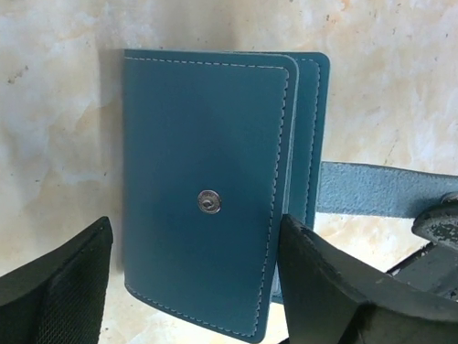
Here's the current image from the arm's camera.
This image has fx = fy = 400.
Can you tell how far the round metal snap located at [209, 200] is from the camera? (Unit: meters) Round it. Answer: It's roughly 0.14 m from the lens.
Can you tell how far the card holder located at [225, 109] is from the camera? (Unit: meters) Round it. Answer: It's roughly 0.13 m from the lens.
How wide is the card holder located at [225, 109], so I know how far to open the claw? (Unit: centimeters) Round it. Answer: It's about 7 cm across.
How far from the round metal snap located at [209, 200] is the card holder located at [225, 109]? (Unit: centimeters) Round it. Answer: approx 3 cm
